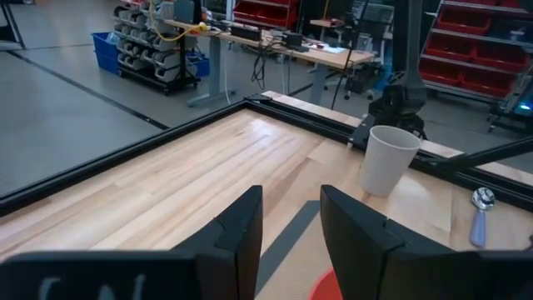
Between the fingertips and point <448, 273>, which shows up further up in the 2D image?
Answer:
In the 2D image, the fingertips appear further up.
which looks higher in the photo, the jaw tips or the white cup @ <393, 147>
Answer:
In the photo, the white cup @ <393, 147> appears higher than the jaw tips.
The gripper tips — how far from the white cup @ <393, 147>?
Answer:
36.8 cm away.
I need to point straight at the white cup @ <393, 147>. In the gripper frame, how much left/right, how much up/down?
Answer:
Move the gripper 18.6 cm to the right and 8.1 cm down.
